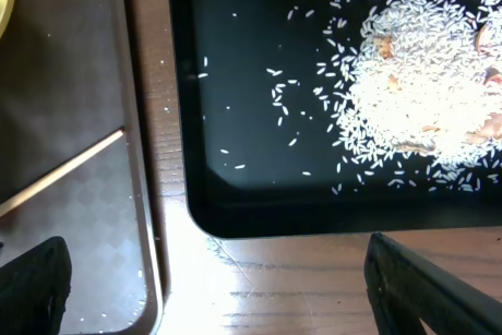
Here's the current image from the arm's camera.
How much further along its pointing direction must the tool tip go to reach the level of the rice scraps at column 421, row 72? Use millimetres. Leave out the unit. 166
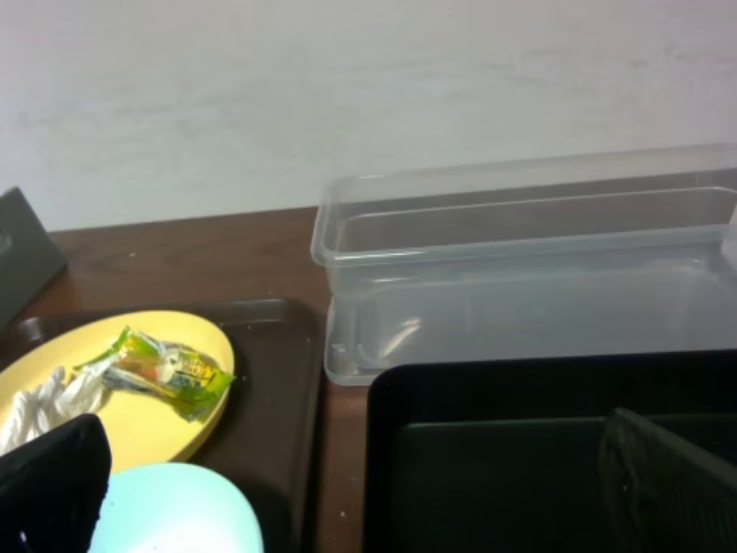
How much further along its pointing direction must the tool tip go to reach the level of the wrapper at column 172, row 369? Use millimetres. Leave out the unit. 222
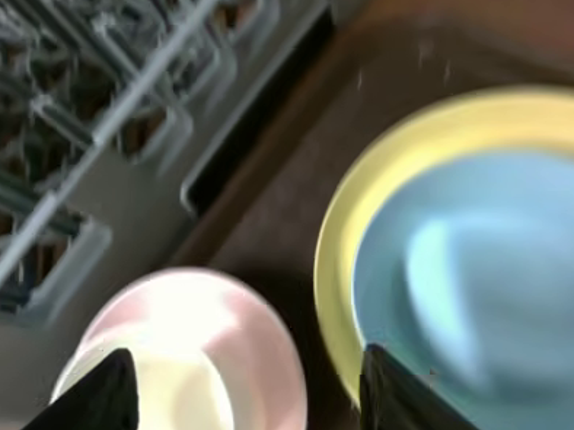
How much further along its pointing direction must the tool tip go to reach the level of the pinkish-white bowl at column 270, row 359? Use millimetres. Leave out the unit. 95
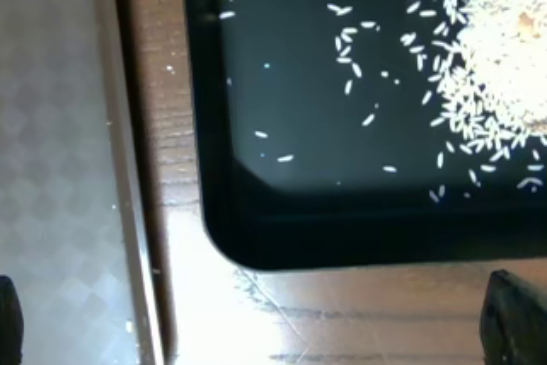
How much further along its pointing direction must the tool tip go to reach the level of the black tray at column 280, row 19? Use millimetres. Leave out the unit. 175
